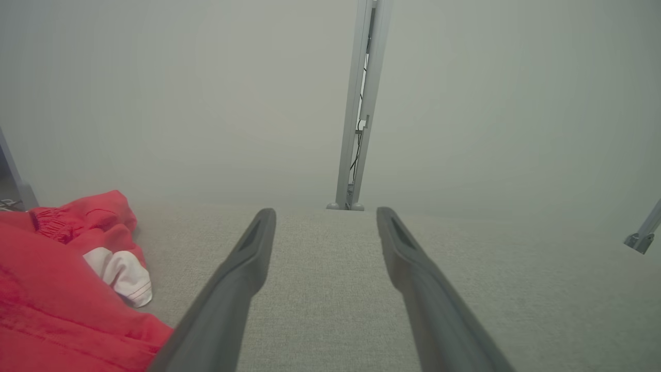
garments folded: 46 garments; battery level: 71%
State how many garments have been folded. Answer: 46 garments
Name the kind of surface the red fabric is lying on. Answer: A flat, light grey surface
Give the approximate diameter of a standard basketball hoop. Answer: About 46 cm (18 inches)
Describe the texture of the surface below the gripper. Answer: It has a fine, speckled grey texture, like woven fabric.
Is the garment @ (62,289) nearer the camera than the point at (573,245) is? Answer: Yep.
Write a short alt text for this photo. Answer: A gripper's two grey fingers reach over a pale surface with a crumpled red garment at the left.
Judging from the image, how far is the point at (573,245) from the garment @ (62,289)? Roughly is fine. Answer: My estimate is 0.67 m.
